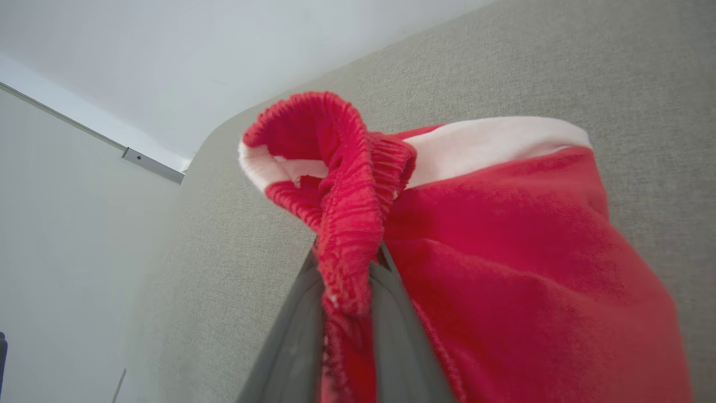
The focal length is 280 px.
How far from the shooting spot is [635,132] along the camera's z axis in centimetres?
14.0

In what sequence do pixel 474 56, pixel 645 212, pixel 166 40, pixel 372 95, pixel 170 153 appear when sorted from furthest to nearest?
pixel 170 153
pixel 166 40
pixel 372 95
pixel 474 56
pixel 645 212

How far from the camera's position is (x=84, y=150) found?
0.903m

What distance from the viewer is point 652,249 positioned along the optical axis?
0.392 feet

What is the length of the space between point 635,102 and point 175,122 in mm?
1015

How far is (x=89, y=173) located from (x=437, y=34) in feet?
3.960

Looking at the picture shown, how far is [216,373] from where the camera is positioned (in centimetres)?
27.9

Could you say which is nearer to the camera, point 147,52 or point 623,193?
point 623,193

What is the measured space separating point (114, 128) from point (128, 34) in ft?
1.777

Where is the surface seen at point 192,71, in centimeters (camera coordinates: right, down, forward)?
(-38.5, -35.2, 61.8)

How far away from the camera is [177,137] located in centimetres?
88.8

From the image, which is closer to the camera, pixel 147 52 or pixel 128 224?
pixel 147 52

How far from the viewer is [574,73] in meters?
0.174

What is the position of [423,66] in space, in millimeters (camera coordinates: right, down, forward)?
(66, -159, 273)

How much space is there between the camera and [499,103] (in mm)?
198

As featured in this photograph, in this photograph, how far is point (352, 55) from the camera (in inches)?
19.58

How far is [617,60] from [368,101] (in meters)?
0.208
